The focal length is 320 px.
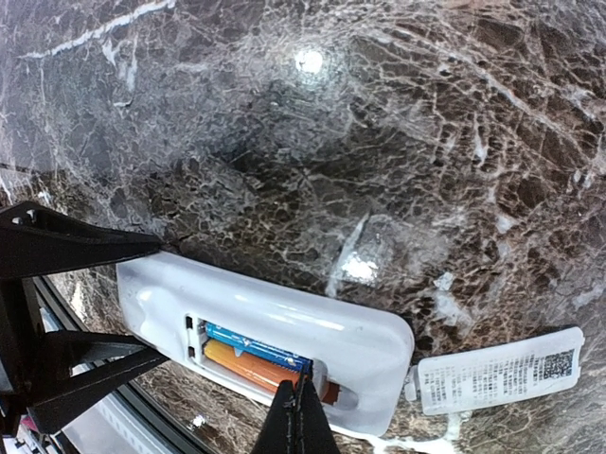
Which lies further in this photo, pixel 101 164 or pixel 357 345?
pixel 101 164

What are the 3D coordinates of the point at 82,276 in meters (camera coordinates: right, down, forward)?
(-0.149, 0.034, 0.194)

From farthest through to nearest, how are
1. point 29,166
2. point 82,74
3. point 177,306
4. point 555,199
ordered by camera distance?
point 29,166
point 82,74
point 177,306
point 555,199

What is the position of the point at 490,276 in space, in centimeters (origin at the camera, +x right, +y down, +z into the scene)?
(5.7, 1.4, 8.2)

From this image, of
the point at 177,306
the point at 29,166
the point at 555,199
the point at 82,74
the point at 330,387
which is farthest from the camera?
the point at 29,166

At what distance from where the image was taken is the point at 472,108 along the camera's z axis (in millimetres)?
74

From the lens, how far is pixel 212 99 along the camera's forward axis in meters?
0.111

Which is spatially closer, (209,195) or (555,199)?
(555,199)

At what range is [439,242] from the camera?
0.087 m

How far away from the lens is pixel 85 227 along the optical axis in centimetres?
12.3

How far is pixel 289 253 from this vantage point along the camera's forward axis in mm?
111

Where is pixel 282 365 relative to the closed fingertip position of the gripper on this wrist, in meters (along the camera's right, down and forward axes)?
(-0.004, -0.007, 0.006)

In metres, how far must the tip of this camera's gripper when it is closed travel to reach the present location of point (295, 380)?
0.004

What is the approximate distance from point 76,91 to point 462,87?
20.1 centimetres

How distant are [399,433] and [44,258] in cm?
15.1

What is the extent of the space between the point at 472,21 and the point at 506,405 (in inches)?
4.85

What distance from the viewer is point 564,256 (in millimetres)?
70

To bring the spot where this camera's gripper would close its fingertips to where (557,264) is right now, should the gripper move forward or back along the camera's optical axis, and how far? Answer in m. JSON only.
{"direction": "back", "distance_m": 0.022}

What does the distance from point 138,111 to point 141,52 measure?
28 millimetres

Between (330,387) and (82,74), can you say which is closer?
(330,387)

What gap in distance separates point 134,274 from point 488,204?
134 millimetres

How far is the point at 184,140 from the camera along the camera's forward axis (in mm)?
121

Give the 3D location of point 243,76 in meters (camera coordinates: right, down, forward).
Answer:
(-0.017, -0.052, 0.103)

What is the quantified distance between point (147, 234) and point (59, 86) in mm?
134

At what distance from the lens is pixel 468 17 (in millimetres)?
67

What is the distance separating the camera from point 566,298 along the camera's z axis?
7.1 centimetres

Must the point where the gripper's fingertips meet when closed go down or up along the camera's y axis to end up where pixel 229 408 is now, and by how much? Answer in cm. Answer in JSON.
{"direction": "down", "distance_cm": 4.3}
